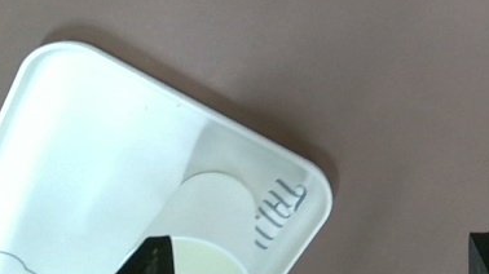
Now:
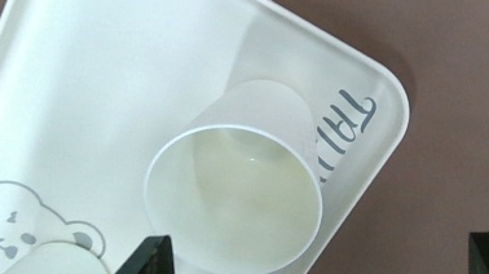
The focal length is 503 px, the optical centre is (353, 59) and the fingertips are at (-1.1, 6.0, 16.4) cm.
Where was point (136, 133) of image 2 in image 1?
[107, 212]
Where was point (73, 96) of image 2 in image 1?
[53, 185]
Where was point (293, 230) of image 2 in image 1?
out of view
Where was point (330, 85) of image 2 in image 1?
[269, 175]
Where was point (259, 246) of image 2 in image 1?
out of view
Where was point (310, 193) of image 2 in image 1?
out of view
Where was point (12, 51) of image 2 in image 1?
[1, 154]
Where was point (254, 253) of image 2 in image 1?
out of view
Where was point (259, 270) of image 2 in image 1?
out of view
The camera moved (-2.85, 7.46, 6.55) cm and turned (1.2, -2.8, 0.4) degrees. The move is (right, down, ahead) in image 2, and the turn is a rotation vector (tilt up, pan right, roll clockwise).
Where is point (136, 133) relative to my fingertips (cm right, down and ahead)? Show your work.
Same point in image 1: (107, 212)
Lens distortion: small
With the camera's turn undone = (107, 212) rotated by (-1.2, 2.8, -0.4) degrees = (136, 222)
Parallax in y = 222 - 133 = 89 px
Pixels from centre = 222 - 59 = 163 px
Depth = (focal length · move down - pixels from centre · move ahead) / parallax = (503 · 7.46 - 163 · 6.55) / 89 = (3752.38 - 1067.65) / 89 = 2684.73 / 89 = 30.2 cm
Right of the camera = (x - centre x) · depth / focal length = (136 - 353) · 30.2 / 503 = -13.0 cm
Down from the camera = (y - centre y) · depth / focal length = (133 - 59) · 30.2 / 503 = 4.4 cm
From the fingertips = (right, down, depth) - fingertips = (-13.0, 4.4, 30.2) - (-1.1, 6.0, 16.4) = (-11.9, -1.6, 13.8) cm
Between the fingers? no
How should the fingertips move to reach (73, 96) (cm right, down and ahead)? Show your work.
Same point in image 1: (53, 185)
Lens distortion: small
With the camera's turn undone = (53, 185) rotated by (-1.2, 2.8, -0.4) degrees = (85, 195)
Parallax in y = 195 - 96 = 99 px
Pixels from centre = 195 - 59 = 136 px
Depth = (focal length · move down - pixels from centre · move ahead) / parallax = (503 · 7.46 - 136 · 6.55) / 99 = (3752.38 - 890.8) / 99 = 2861.58 / 99 = 28.9 cm
Right of the camera ≈ -16.3 cm
Down from the camera ≈ 2.2 cm
From the fingertips = (right, down, depth) - fingertips = (-16.3, 2.2, 28.9) - (-1.1, 6.0, 16.4) = (-15.2, -3.8, 12.5) cm
Between the fingers? no
